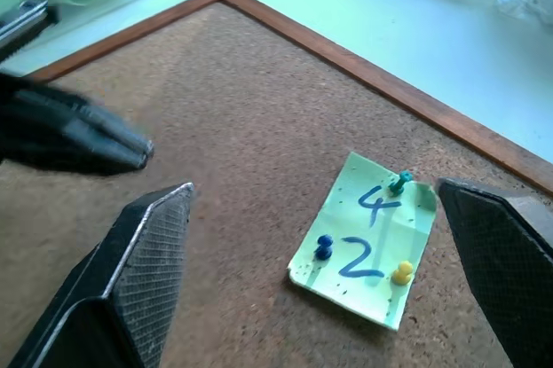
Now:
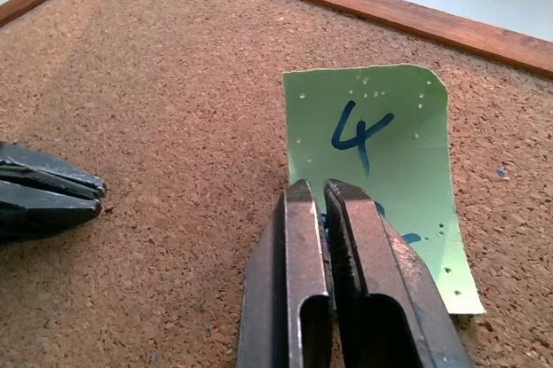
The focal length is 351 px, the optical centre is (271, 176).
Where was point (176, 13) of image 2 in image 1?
[245, 63]
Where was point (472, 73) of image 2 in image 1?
[451, 153]
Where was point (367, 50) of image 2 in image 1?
[380, 121]
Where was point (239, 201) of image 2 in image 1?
[272, 213]
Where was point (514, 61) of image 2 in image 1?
[481, 150]
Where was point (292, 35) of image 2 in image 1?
[329, 98]
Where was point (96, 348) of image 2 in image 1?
hidden
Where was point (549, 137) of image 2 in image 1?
hidden
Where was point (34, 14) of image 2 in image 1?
[139, 43]
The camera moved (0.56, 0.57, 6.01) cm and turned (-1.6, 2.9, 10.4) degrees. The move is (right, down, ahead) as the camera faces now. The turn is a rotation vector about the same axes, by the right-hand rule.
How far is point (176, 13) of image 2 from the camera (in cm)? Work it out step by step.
Same point in image 1: (245, 63)
Lens distortion: small
Without the rotation = (245, 63) rotated by (1.6, -2.9, -10.4) degrees = (206, 60)
Disparity in y = 60 - 13 = 47 px
Pixels from centre = 60 - 176 = -116 px
Depth = (focal length * move down - pixels from centre * move ahead) / disparity = (351 * 0.57 - (-116) * 6.01) / 47 = (200.07 - (-697.16)) / 47 = 897.23 / 47 = 19.1 cm
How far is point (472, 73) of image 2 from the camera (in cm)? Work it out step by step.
Same point in image 1: (451, 153)
Lens distortion: small
Without the rotation = (451, 153) rotated by (1.6, -2.9, -10.4) degrees = (422, 114)
Disparity in x = 422 - 472 = -50 px
Pixels from centre = 422 - 271 = 151 px
Depth = (focal length * move right - pixels from centre * move ahead) / disparity = (351 * 0.56 - 151 * 6.01) / (-50) = (196.56 - 907.51) / (-50) = -710.95 / (-50) = 14.2 cm
